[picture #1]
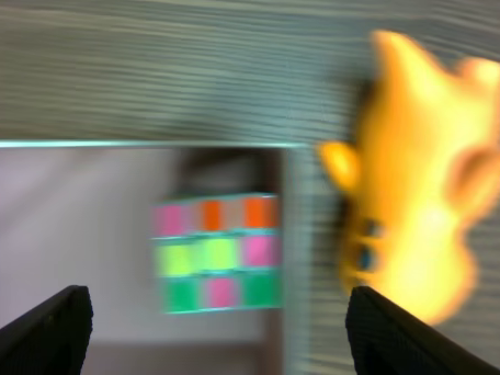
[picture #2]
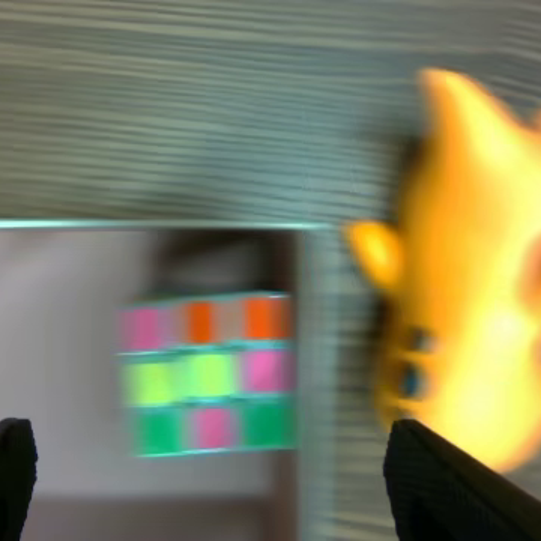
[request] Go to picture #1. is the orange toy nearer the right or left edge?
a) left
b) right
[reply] b) right
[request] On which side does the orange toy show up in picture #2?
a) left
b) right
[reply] b) right
